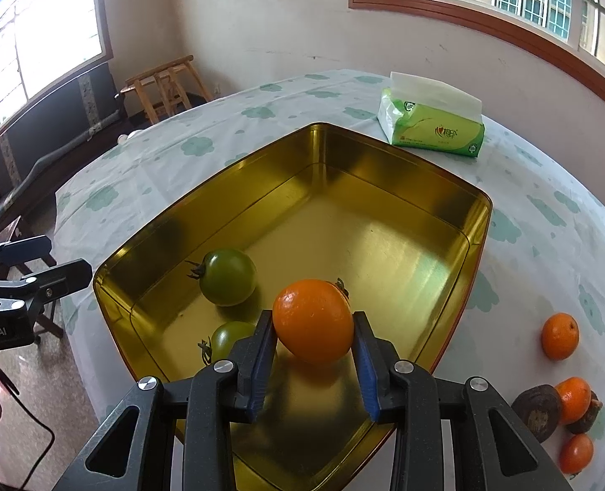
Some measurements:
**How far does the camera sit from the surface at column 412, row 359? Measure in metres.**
0.136 metres

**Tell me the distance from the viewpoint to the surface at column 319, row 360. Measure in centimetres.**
10.2 centimetres

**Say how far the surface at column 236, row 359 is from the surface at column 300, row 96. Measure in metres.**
0.465 metres

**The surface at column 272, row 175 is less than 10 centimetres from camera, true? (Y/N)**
N

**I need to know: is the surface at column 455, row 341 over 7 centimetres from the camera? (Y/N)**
Y

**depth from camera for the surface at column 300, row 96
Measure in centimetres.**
42.2 centimetres

